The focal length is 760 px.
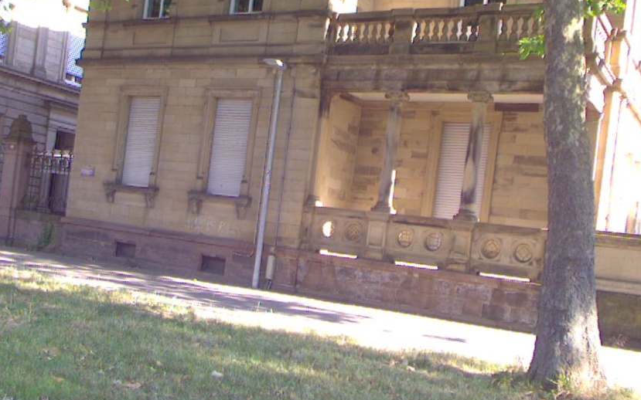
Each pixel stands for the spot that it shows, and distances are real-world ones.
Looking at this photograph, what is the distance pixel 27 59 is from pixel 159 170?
1176 centimetres

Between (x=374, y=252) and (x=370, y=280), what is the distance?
542 mm

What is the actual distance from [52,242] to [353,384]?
45.8ft

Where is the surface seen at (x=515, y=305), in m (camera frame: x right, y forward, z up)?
(3.34, 13.20, -1.76)

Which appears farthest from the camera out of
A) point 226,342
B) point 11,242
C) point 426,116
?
point 11,242

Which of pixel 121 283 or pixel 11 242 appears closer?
pixel 121 283

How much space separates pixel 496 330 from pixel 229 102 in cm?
762

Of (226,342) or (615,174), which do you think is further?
(615,174)

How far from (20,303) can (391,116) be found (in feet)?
26.5

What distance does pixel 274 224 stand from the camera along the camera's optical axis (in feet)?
51.7

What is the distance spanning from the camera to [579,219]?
24.7 feet

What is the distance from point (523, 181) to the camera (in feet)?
50.2

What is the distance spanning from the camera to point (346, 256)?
636 inches

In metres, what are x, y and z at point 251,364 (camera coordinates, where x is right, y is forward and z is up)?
(-0.66, 7.24, -1.53)

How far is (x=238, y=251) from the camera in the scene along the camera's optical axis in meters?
16.1

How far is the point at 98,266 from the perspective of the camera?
668 inches

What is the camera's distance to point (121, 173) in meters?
18.1

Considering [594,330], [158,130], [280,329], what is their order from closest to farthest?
[594,330], [280,329], [158,130]

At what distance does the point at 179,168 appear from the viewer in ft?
56.2

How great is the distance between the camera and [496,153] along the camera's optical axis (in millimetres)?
15628

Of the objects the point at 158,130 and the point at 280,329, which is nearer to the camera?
the point at 280,329

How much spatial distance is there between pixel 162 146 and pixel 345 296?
5.72 meters

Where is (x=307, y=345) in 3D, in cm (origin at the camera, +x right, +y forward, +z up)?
(-15, 870, -162)
